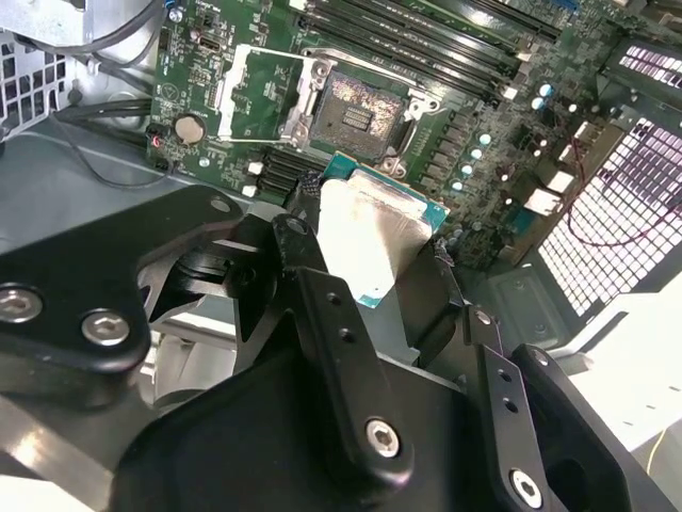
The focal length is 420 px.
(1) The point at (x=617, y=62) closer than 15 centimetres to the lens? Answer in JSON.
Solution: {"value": false}
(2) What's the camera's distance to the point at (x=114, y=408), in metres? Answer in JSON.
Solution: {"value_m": 0.060}
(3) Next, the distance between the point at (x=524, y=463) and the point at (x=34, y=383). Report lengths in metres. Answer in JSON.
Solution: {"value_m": 0.075}
